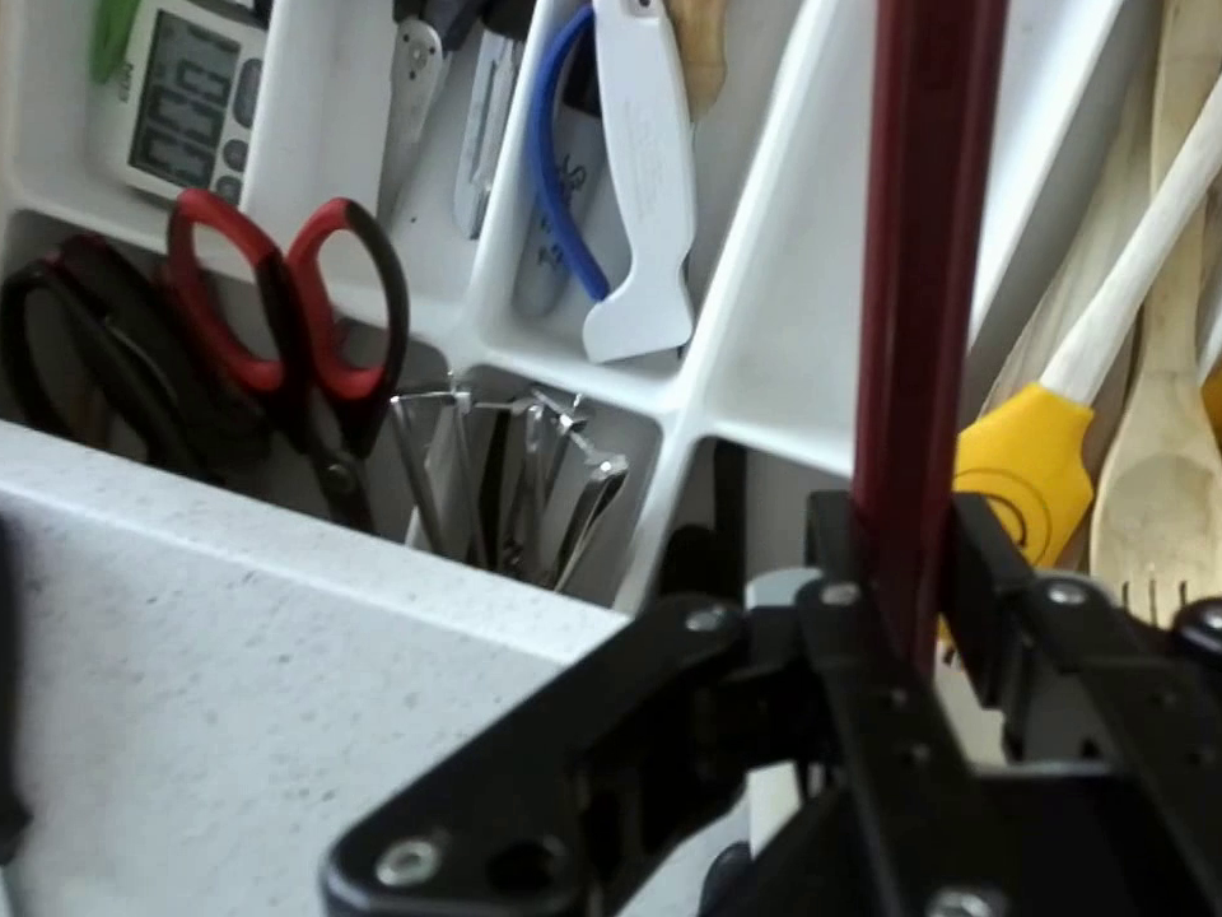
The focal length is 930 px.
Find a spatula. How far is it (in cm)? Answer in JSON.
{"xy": [932, 255], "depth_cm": 13.6}
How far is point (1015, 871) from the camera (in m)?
0.07
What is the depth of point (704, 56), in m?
0.35
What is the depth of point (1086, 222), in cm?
36.4
